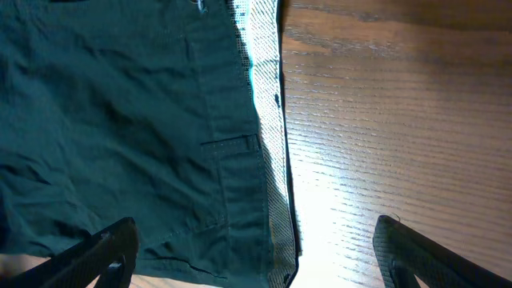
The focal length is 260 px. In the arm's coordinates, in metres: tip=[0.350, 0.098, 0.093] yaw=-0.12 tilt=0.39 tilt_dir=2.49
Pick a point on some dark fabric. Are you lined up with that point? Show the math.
Dark fabric: at (130, 142)
Going straight down, the gripper lands at: (302, 158)
Offset right in the picture ≈ -0.149 m
Offset up in the picture ≈ 0.002 m
Picture right, in the arm's axes = (cos(yaw), sin(yaw)) = (cos(-0.12), sin(-0.12)) = (0.993, -0.120)
Picture up, in the arm's axes = (-sin(yaw), cos(yaw)) = (0.120, 0.993)
Move = offset right * picture right + offset up * picture up = -0.149 * (0.993, -0.120) + 0.002 * (0.120, 0.993) = (-0.148, 0.020) m
Goal = tip + move = (0.350, 0.098) + (-0.148, 0.020) = (0.202, 0.118) m
Distance to move = sqrt((-0.148)^2 + 0.020^2) = 0.149 m
Lined up (within 0.02 m)? 0.149 >= 0.02, so no
